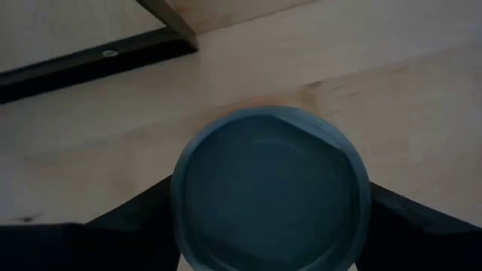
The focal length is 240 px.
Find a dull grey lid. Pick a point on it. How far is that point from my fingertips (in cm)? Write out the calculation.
Where the fingertips would meet: at (265, 180), depth ~ 11.0 cm
Dull grey lid: at (269, 191), depth ~ 8.5 cm
Ahead = object depth - fingertip depth = 8.5 - 11.0 = -2.5 cm
Right of the fingertips ~ -0.1 cm
Down from the fingertips ~ 0.0 cm
Distance = sqrt(ahead**2 + right**2 + down**2) = sqrt((-2.5)**2 + (-0.1)**2 + 0.0**2) = 2.5 cm
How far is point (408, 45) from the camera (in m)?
0.15
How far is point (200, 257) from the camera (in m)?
0.08
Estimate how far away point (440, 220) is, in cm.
6.3
